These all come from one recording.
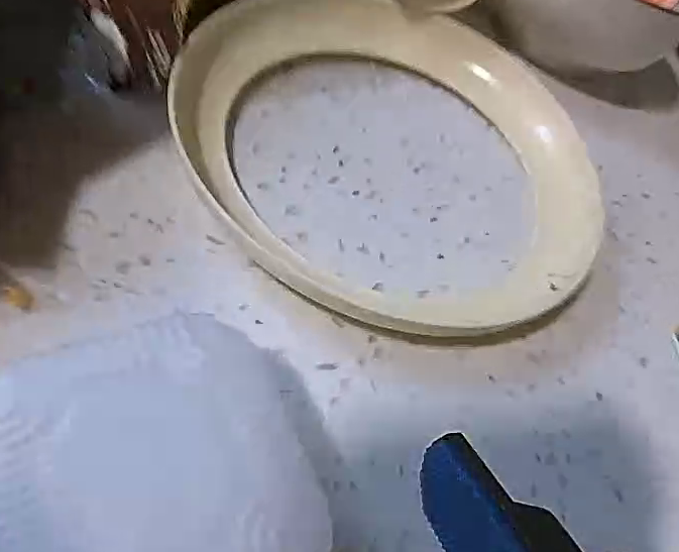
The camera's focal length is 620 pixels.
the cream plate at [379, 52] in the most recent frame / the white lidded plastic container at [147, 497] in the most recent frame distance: 7.4 inches
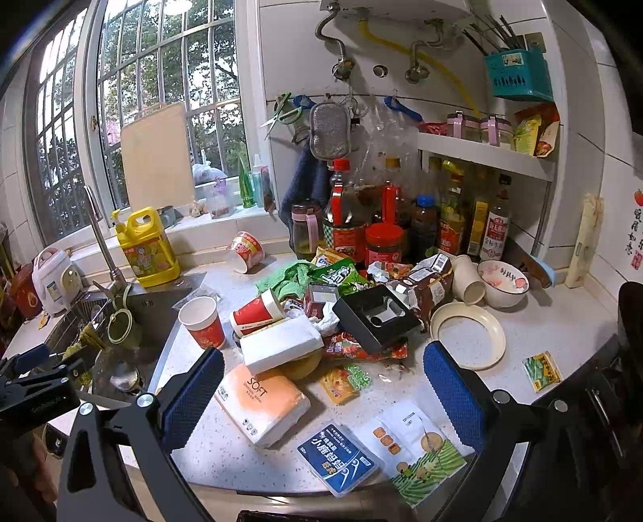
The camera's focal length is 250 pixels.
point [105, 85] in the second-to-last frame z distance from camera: 6.7 inches
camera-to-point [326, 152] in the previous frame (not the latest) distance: 8.1 inches
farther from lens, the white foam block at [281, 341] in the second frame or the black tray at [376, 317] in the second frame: the black tray
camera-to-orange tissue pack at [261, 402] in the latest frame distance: 10.6 inches
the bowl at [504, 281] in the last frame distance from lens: 17.8 inches
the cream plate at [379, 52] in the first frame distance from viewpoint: 9.4 inches
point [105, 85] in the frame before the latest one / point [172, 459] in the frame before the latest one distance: 4.4 inches
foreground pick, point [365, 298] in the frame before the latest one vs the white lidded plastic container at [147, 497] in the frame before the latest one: the white lidded plastic container at [147, 497] in the frame before the latest one
